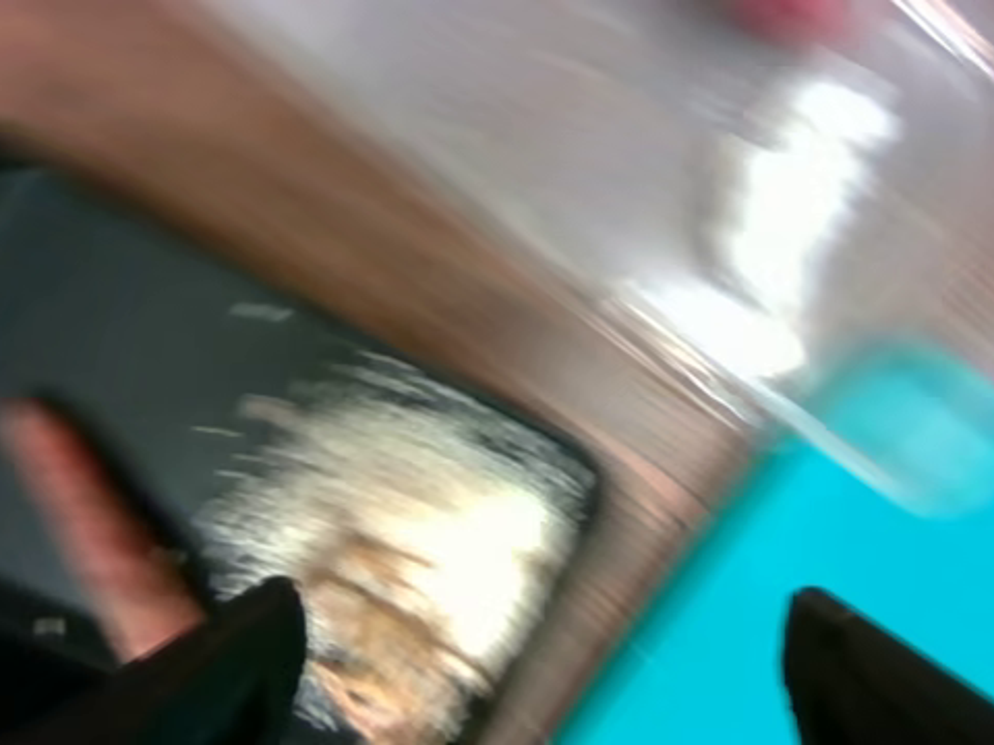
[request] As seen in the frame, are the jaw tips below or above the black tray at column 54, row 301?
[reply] The jaw tips appear below the black tray at column 54, row 301 in the frame.
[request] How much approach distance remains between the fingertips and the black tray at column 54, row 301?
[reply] Looks like 16.4 cm.
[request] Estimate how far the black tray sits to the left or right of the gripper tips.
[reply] Close to 18.3 cm left.
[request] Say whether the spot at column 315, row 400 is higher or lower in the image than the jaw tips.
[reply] The spot at column 315, row 400 is higher in the image.
